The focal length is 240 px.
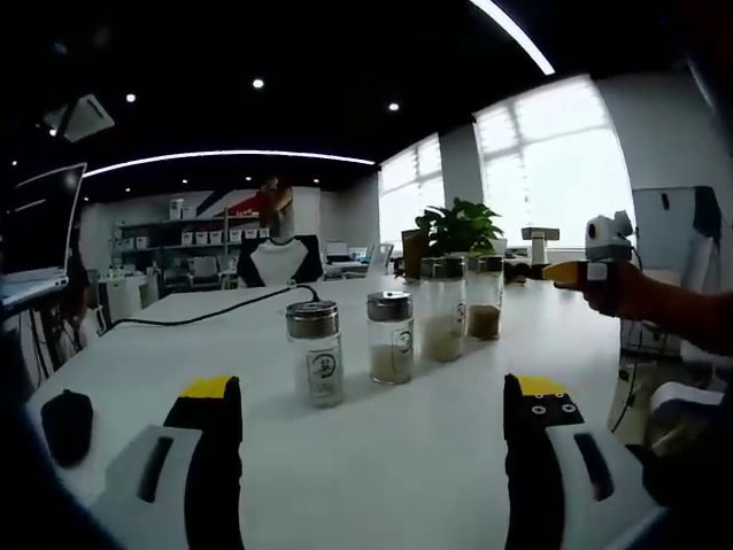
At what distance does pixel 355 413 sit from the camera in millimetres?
177

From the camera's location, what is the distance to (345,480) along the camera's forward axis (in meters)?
0.104

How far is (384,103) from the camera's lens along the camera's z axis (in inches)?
106.12

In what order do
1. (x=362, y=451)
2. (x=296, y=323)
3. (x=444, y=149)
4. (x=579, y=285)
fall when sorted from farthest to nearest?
(x=444, y=149)
(x=579, y=285)
(x=296, y=323)
(x=362, y=451)

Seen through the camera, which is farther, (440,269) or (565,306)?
(565,306)

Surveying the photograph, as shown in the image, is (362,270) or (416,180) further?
(416,180)

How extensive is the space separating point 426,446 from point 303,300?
0.636m

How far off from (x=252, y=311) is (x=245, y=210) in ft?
16.373

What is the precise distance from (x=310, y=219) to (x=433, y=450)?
5.375 metres

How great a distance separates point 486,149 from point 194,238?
524.9 centimetres

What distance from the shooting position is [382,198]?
173.47 inches

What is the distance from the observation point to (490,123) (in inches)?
87.36

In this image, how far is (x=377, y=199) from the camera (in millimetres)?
4498

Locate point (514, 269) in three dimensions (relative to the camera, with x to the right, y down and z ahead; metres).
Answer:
(0.549, -0.021, 0.785)

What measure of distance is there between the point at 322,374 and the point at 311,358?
0.017 metres

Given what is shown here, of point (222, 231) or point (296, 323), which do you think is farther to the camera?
point (222, 231)

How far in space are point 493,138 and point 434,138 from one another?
1057 millimetres

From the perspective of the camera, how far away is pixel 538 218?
1.939 m

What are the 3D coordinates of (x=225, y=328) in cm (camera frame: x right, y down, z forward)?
(-27.5, 10.5, 40.8)

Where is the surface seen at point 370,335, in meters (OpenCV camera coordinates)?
(0.004, 0.060, 0.233)

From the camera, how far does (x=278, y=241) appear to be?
126.1 cm

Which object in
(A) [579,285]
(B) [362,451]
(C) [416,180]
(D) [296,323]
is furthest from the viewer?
(C) [416,180]

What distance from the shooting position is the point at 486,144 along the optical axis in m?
2.332
